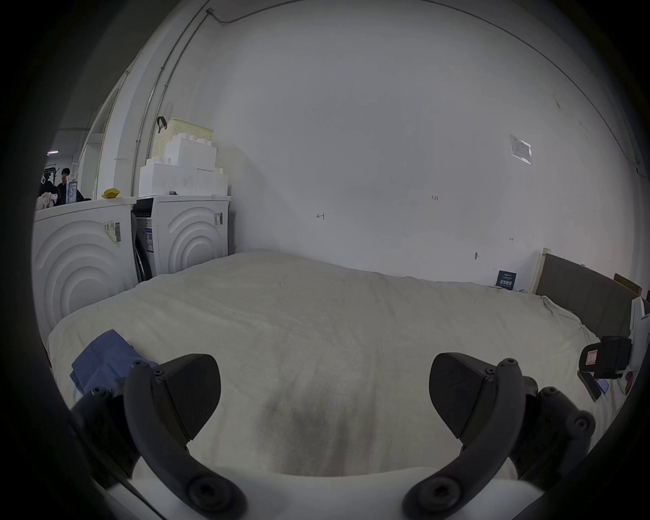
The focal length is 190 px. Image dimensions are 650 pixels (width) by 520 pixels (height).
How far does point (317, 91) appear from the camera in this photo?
0.92m

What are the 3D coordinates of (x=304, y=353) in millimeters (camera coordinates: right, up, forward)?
(-44, -196, 373)

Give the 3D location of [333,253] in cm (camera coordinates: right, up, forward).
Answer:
(5.1, 4.1, 114.2)

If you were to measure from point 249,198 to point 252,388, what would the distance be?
3.906 feet

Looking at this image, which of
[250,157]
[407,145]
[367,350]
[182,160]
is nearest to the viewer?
[367,350]

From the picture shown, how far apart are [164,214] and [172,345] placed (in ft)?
2.15

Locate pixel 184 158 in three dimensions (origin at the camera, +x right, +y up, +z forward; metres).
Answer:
(-0.725, 0.527, 0.722)

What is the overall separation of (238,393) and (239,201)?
4.068 ft

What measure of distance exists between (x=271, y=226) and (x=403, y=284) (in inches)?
33.85

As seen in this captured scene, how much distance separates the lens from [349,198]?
105.3cm

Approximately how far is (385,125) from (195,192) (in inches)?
44.84

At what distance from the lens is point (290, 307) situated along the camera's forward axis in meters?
0.55

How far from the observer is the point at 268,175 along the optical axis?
3.704ft

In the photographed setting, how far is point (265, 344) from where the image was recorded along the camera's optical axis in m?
0.38

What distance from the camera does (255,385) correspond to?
0.28 metres

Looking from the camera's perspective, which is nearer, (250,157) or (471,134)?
(471,134)

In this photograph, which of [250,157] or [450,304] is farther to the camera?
[250,157]

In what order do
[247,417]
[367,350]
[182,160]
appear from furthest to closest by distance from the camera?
[182,160] > [367,350] > [247,417]

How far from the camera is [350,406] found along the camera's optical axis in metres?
0.26

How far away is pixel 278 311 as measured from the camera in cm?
52.0

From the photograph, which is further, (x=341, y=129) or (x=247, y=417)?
(x=341, y=129)

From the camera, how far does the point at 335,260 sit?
114.8cm

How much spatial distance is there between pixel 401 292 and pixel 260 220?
0.96m
